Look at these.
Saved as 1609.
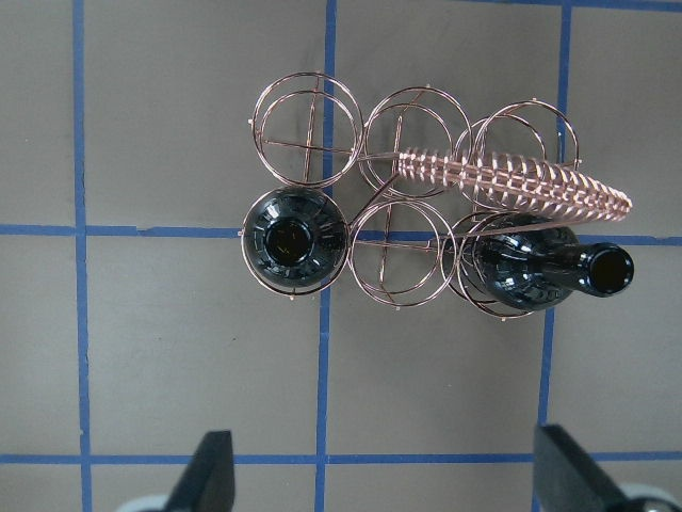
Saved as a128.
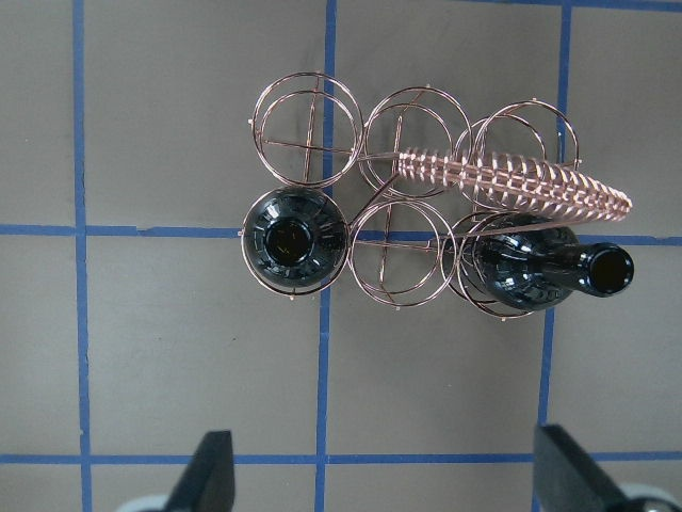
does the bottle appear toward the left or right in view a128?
right
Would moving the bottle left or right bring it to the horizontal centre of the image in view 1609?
left
